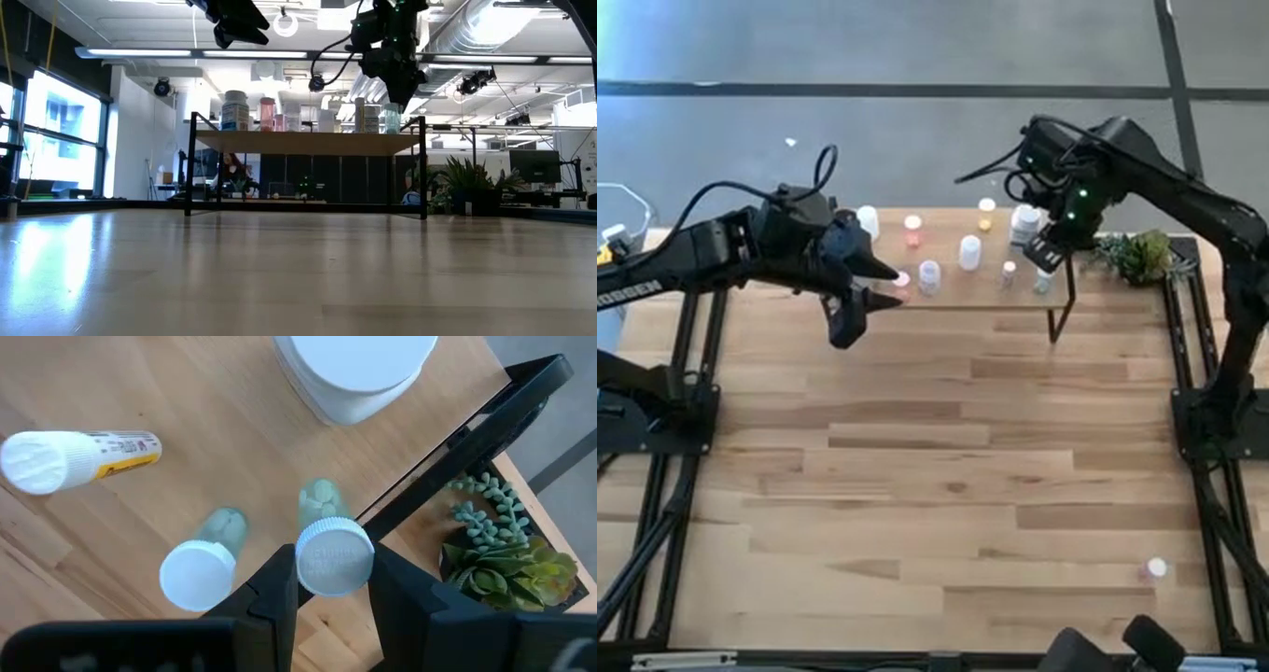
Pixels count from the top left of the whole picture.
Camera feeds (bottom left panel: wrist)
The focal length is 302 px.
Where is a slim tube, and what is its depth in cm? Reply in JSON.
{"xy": [74, 458], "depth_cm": 9.1}
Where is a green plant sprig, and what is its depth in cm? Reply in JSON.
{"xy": [494, 537], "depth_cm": 27.2}
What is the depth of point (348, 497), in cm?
16.8
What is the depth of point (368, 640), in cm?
37.0
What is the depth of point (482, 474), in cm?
29.6
